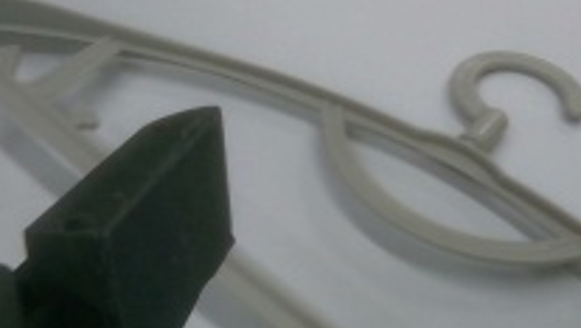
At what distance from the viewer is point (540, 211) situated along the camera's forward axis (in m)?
0.218

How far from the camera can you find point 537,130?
257 mm

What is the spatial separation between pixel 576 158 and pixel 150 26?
0.210 meters

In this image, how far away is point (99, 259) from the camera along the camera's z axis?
7.0 cm

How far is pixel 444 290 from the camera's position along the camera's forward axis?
0.682 ft

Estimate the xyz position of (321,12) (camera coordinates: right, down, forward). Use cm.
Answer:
(1.6, -8.0, 31.8)

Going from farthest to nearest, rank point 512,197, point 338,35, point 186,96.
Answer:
point 338,35 → point 186,96 → point 512,197

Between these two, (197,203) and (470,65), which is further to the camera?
(470,65)

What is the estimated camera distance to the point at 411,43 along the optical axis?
0.300 m

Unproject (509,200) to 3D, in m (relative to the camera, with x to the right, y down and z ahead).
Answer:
(0.083, 0.014, 0.224)

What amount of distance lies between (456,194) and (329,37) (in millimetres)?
112

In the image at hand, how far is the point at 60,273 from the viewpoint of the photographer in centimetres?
7.1

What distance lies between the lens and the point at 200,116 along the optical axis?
0.312 feet

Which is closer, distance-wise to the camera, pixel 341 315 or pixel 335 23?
pixel 341 315

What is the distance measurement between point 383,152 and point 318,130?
0.029 metres

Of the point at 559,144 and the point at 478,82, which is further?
the point at 478,82

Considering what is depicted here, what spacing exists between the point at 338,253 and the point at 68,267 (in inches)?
6.13

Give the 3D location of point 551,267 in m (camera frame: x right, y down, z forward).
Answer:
(0.093, 0.038, 0.209)

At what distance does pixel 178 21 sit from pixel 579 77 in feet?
0.664

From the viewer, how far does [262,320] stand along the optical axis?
0.673 ft

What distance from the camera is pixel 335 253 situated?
0.220 meters

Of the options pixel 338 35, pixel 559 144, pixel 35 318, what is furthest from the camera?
pixel 338 35

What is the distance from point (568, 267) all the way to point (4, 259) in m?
0.191
